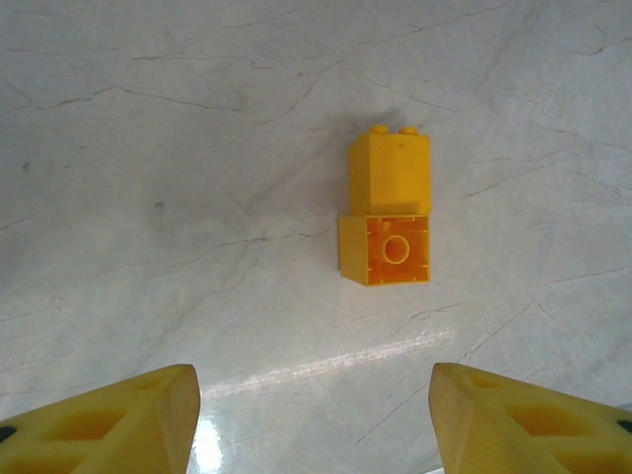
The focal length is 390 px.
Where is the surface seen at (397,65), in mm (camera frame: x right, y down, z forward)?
(49, -97, 216)

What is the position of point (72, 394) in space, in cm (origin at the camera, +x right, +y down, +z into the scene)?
(-11.4, 7.5, 18.4)

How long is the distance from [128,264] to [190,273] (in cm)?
2.9

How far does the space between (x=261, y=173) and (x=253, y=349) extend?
0.09 metres

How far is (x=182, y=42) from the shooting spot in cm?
19.1

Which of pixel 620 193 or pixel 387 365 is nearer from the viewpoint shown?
pixel 387 365

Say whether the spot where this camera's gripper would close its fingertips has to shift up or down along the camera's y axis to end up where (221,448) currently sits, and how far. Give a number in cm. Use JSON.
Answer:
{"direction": "down", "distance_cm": 7.4}

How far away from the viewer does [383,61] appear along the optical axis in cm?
21.4

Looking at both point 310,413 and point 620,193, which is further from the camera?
point 620,193

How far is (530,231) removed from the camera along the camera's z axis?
239 mm

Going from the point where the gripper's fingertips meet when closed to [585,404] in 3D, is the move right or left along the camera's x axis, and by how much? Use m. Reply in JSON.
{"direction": "right", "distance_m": 0.049}

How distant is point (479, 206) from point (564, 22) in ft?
0.43

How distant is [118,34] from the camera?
0.605ft

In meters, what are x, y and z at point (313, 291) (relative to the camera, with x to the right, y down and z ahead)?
(0.002, 0.029, 0.209)

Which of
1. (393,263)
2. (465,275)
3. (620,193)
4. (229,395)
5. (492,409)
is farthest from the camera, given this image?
(620,193)

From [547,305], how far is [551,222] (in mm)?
52

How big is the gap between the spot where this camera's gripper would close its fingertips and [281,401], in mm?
126

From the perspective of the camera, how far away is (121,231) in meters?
0.19

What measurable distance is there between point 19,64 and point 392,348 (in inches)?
9.19

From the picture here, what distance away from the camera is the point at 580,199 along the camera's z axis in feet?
0.81

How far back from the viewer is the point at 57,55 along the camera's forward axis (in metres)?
0.18

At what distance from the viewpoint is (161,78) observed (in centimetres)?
18.9

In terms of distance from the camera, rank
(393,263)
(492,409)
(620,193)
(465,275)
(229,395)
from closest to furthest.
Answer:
(492,409) → (393,263) → (229,395) → (465,275) → (620,193)

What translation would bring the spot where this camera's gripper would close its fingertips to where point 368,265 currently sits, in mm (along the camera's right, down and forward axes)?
(26, -23, 86)

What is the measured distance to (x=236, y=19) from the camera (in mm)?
196

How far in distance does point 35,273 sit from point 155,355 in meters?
0.07

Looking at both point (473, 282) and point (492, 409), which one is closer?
point (492, 409)
